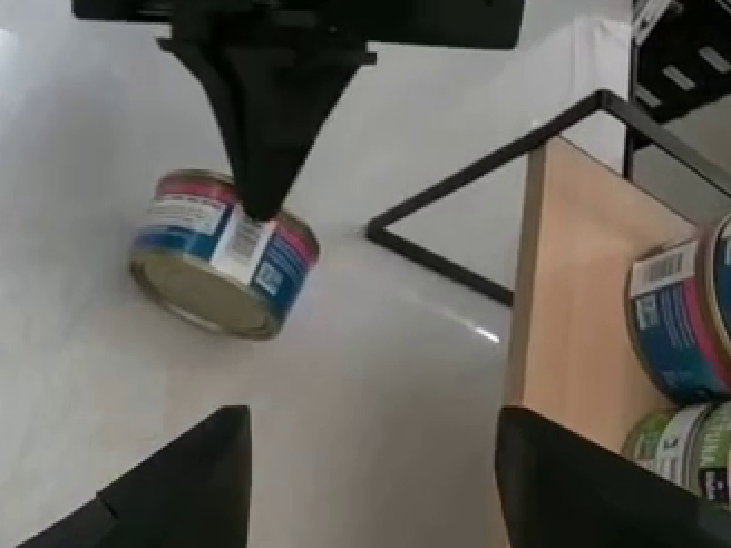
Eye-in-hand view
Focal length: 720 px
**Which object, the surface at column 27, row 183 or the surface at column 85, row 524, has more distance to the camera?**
surface at column 27, row 183

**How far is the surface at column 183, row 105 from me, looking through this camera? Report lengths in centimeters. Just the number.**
40.8

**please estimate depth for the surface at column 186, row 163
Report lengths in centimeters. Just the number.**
39.8

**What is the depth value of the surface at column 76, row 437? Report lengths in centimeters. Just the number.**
32.4

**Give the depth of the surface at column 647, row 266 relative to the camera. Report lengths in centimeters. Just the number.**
33.9

